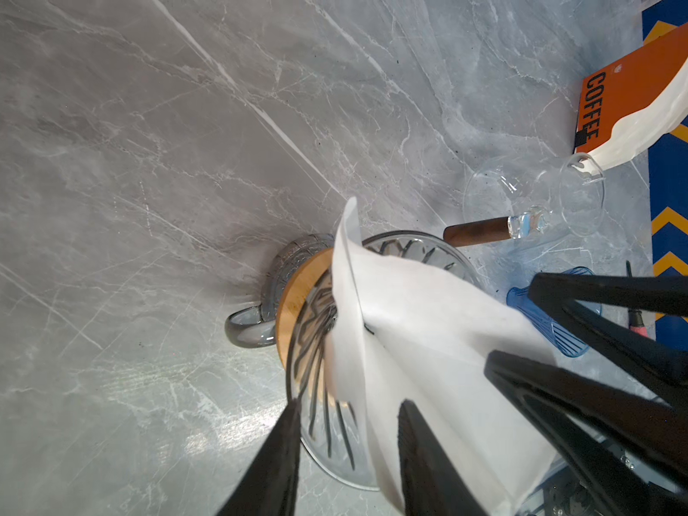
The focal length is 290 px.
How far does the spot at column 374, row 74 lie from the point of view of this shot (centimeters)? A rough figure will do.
30cm.
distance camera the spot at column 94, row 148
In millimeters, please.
221mm.
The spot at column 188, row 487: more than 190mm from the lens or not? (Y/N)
Y.
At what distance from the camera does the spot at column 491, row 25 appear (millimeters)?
366mm.
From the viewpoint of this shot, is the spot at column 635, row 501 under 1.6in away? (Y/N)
N.
